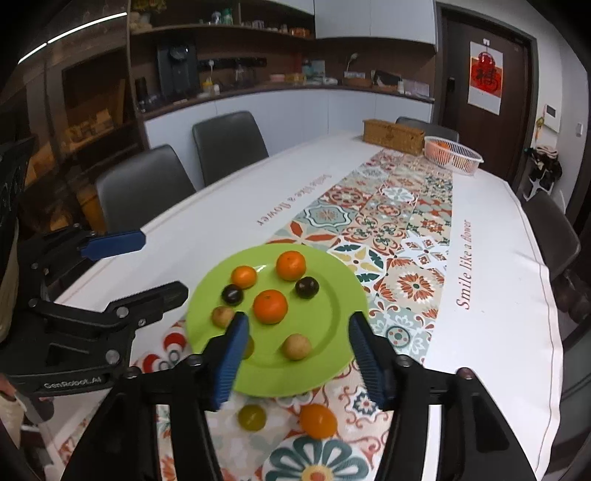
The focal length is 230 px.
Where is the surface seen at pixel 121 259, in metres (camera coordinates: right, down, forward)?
(-0.364, 0.010, 0.362)

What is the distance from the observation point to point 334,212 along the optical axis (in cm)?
44.2

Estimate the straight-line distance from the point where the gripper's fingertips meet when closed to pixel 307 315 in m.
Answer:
0.142

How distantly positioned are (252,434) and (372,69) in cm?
232.8

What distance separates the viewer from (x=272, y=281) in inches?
12.05

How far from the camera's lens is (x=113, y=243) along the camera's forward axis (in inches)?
5.33

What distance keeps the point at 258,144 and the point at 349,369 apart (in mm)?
1158

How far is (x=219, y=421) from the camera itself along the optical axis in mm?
173

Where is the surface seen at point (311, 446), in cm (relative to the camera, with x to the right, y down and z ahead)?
(1.2, 17.8, 15.7)

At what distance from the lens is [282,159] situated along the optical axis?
27.51 inches

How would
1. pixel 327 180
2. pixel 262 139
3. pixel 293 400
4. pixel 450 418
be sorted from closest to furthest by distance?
pixel 450 418 → pixel 293 400 → pixel 327 180 → pixel 262 139

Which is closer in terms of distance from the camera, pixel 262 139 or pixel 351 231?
pixel 351 231

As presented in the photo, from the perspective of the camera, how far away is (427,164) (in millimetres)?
691

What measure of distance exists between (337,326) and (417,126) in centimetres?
113.7

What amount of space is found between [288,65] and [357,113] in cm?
83.1

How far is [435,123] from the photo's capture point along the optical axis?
55.01 inches

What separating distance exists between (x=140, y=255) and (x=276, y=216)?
28.7 centimetres

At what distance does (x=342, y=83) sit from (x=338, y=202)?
1892 mm

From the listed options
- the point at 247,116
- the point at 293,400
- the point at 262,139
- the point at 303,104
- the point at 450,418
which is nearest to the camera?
the point at 450,418

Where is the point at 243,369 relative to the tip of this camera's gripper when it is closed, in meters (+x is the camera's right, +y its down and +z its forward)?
(-0.058, 0.081, 0.078)

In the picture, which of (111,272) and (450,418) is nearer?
(450,418)

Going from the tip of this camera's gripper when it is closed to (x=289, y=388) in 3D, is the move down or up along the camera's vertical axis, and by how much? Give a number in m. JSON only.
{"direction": "down", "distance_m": 0.088}

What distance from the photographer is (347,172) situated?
0.601 meters

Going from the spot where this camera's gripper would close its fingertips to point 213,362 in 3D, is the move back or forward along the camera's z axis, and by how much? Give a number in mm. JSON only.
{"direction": "back", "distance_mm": 52}

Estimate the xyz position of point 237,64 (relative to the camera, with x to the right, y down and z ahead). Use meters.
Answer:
(-0.453, -1.400, 1.199)

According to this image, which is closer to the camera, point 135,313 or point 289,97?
point 135,313

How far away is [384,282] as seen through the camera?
0.305 m
